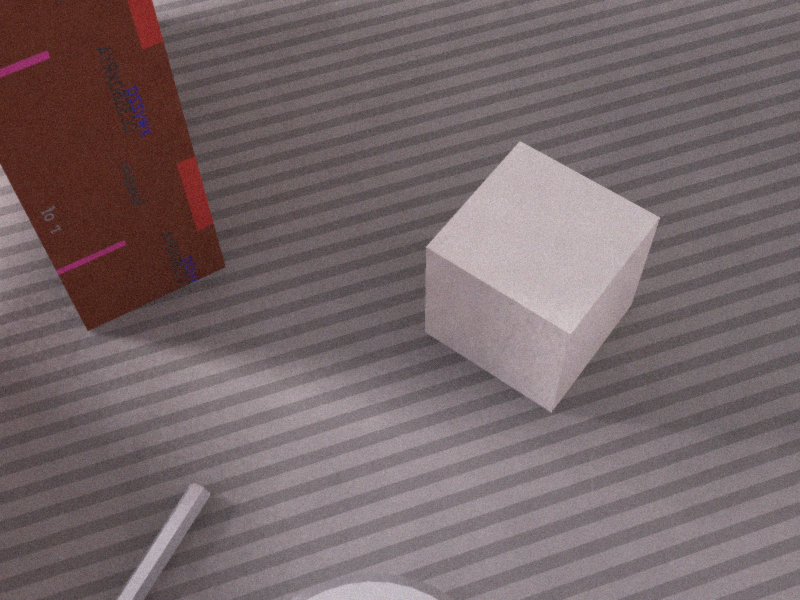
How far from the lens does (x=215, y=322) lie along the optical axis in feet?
1.370

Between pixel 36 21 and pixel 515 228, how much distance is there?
16.6cm

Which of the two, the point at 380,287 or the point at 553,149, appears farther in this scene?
the point at 553,149

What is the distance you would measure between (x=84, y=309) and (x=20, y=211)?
2.81 inches

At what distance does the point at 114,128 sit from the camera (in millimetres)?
341

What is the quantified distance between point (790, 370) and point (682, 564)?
90 millimetres

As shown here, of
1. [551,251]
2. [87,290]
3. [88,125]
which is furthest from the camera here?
[87,290]

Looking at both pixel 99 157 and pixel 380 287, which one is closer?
pixel 99 157

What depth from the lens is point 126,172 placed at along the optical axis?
1.179ft

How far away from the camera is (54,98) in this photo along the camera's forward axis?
0.320 metres

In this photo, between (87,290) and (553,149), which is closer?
(87,290)

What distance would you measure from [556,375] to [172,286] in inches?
6.13

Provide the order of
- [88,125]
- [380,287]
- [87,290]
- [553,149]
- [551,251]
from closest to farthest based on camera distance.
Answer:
[88,125] → [551,251] → [87,290] → [380,287] → [553,149]

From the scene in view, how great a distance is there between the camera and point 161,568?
1.187ft

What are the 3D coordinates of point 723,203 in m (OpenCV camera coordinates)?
(0.135, -0.040, 0.445)

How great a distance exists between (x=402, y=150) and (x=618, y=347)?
0.420 ft

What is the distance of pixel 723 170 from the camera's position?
454 millimetres

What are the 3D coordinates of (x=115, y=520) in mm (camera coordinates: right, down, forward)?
(-100, 77, 376)

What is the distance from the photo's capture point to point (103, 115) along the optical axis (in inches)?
13.18

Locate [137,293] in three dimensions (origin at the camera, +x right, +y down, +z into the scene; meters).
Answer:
(-0.101, -0.003, 0.413)

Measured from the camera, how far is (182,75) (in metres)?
0.487

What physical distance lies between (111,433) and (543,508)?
15.9 centimetres

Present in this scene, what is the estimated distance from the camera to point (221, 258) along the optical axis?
424 mm
